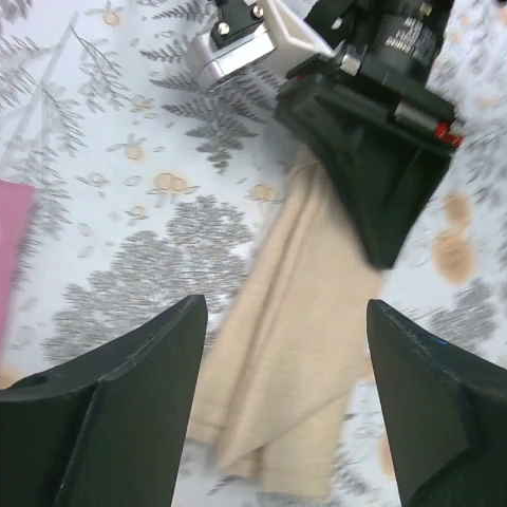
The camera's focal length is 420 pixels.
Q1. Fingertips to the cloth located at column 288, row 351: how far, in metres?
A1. 0.107 metres.

